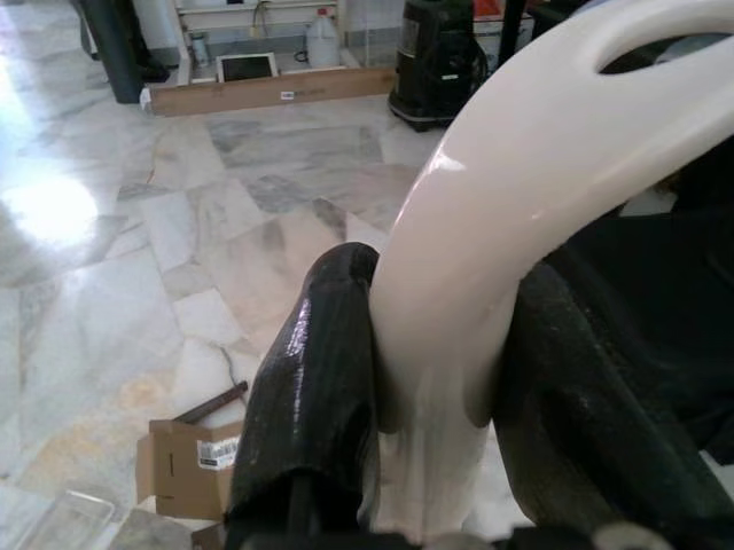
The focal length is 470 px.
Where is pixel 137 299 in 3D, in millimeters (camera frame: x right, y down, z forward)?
(-541, 77, 1088)

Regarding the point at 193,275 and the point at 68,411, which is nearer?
the point at 68,411

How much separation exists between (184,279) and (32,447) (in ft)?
1.481

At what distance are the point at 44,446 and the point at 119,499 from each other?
193mm

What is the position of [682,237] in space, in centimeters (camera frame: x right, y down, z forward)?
(60.5, -5.6, 88.9)

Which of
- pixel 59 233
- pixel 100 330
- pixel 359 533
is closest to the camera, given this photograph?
pixel 359 533

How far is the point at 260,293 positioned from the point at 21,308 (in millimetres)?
547

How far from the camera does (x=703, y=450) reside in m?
0.819

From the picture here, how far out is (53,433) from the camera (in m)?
0.844

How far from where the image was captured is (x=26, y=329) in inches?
40.28

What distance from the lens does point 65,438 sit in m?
0.837

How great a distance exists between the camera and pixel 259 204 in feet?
4.497

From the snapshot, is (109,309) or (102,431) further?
(109,309)

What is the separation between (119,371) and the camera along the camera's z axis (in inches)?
36.97

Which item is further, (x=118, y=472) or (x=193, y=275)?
(x=193, y=275)

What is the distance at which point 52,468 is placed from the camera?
0.799 m

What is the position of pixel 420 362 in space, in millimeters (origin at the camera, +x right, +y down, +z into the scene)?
(8, 14, 67)

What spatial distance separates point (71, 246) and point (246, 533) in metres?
1.369

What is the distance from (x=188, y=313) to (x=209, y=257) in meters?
0.194

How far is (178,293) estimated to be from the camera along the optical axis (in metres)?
1.101

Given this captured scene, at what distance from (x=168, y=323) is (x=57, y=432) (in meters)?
0.284

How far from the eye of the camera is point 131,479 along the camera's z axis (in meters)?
0.783

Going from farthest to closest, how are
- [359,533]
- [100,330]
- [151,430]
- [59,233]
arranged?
[59,233] > [100,330] > [151,430] > [359,533]
